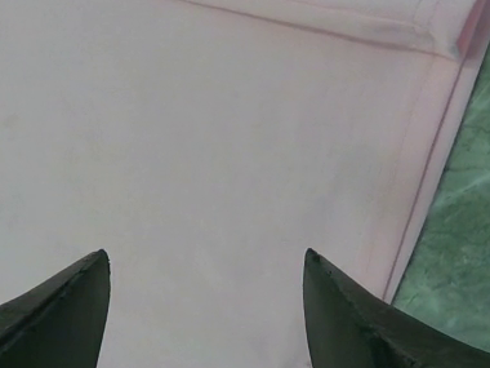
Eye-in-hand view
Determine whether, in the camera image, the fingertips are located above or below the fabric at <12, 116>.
below
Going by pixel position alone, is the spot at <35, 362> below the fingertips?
yes
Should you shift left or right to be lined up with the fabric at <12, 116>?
left
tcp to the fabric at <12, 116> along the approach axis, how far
14.8 centimeters
